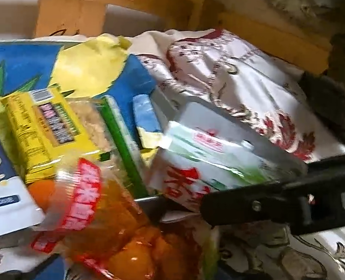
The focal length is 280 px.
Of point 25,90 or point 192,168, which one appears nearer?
point 192,168

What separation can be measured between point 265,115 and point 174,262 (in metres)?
0.25

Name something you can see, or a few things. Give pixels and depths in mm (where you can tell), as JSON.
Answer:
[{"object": "yellow box", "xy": [45, 134], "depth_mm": 182}, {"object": "clear orange snack bag", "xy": [120, 231]}]

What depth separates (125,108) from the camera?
0.968 feet

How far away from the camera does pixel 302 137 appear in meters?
0.33

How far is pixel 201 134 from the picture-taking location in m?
0.17

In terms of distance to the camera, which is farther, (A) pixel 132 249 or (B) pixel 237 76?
(B) pixel 237 76

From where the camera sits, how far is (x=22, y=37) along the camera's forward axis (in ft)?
1.29

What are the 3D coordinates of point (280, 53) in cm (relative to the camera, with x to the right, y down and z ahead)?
(21.0, -17.3, 49.0)

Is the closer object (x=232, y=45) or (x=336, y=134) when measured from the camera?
(x=336, y=134)

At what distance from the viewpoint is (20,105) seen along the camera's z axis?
198 mm

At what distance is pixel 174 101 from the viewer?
1.036ft

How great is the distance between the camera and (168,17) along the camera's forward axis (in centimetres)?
54.7

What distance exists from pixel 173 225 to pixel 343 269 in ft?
0.54

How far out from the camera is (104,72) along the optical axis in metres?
0.34

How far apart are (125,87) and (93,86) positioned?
39 millimetres

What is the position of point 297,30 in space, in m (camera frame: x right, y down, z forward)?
(0.245, -0.219, 0.470)

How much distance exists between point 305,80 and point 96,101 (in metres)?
0.32
